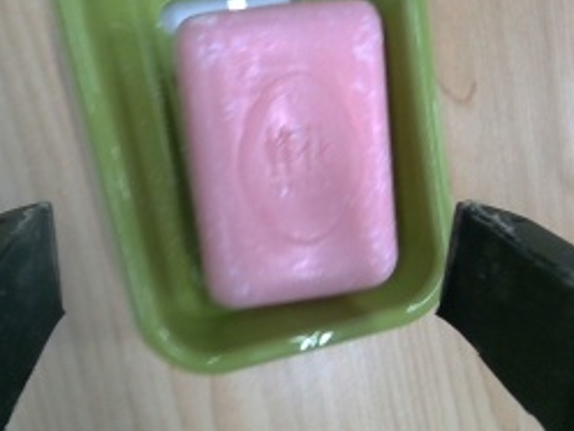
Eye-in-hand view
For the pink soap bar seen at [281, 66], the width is 52mm.
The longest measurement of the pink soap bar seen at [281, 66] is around 75mm.
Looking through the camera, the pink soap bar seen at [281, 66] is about 123mm away.
